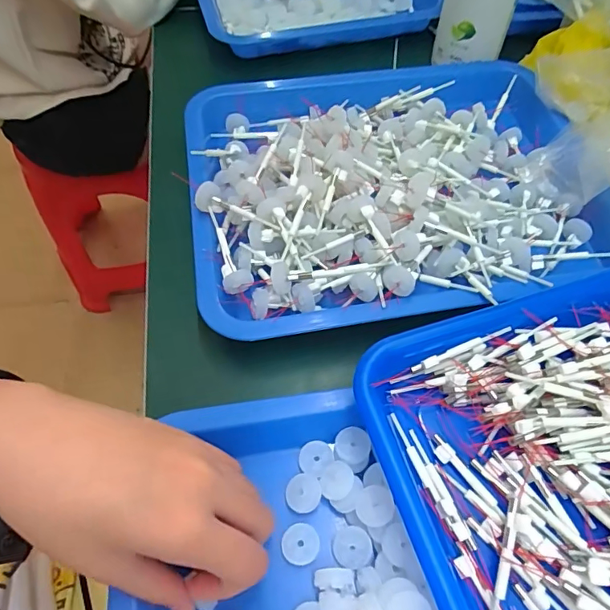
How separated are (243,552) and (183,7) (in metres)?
0.59

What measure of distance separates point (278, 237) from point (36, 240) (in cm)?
123.4

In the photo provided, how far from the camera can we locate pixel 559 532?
0.742 feet

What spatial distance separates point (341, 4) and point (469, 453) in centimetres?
49.0

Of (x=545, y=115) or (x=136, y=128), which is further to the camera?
(x=136, y=128)

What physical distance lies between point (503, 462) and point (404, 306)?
0.378ft

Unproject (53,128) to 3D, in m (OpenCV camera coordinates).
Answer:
(-0.382, -0.269, 0.751)

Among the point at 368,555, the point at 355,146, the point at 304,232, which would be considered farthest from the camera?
the point at 355,146

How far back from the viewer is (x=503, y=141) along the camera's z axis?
40.9 cm

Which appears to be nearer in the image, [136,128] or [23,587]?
[23,587]

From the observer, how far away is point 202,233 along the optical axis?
350mm

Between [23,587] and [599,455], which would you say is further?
[23,587]

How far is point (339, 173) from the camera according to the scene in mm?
349

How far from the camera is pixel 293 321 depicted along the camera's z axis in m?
0.31

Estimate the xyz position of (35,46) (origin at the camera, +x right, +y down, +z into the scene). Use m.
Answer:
(-0.380, -0.367, 0.701)

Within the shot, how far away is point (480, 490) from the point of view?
0.783ft

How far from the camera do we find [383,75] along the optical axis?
453mm

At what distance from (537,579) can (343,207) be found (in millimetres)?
255

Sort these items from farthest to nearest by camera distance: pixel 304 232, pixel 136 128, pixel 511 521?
1. pixel 136 128
2. pixel 304 232
3. pixel 511 521

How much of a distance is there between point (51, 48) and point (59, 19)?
42mm

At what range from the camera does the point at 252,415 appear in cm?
27.8

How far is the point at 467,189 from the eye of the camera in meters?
0.38

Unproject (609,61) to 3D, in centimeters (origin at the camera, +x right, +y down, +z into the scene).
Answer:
(24.9, -19.8, 38.1)
